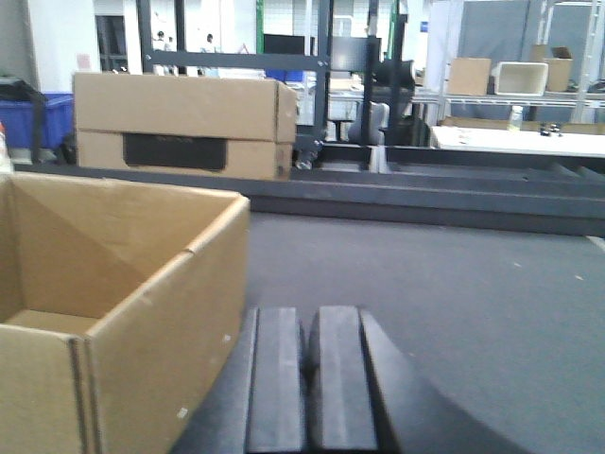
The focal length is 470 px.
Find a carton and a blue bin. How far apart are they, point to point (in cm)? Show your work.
Carton: at (183, 125), depth ~ 104.7 cm
Blue bin: at (15, 113), depth ~ 152.8 cm
Offset in the image plane ~ 67.8 cm
Depth offset = 152.8 - 104.7 = 48.1 cm
Total distance = sqrt(offset in the image plane**2 + depth offset**2) = sqrt(67.8**2 + 48.1**2) = 83.1 cm
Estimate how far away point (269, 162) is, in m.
1.045
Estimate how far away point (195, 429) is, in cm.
7.0
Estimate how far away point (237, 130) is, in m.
1.036
